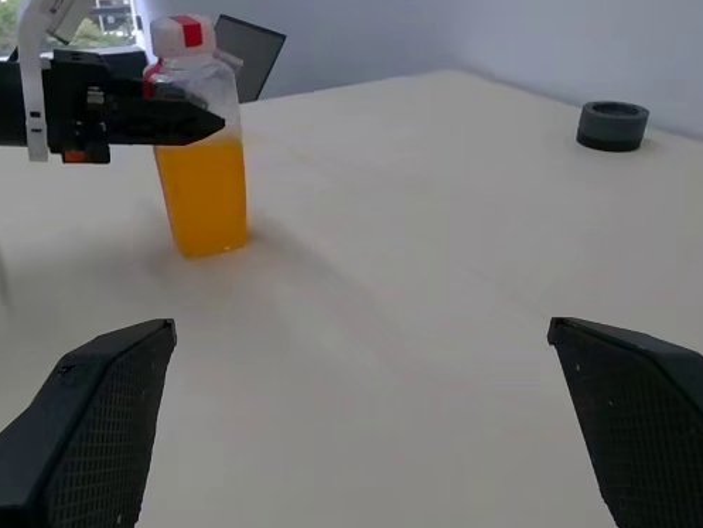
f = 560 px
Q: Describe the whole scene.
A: A black robotic gripper on the left is at a clear bottle partly filled with orange liquid, which stands slightly tilted on a white table. A dark ring-shaped object sits near the far right edge of the table. Two dark textured gripper fingers reach in from the bottom corners.
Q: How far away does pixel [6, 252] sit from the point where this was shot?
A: Around 41 cm.
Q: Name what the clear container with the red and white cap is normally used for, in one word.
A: Drinking
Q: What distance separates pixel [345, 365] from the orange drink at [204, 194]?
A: Approximately 16 cm.
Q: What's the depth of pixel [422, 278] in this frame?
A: It's roughly 39 cm from the lens.
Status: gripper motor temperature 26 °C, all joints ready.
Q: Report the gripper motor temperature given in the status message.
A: The gripper motor temperature is 26 °C.
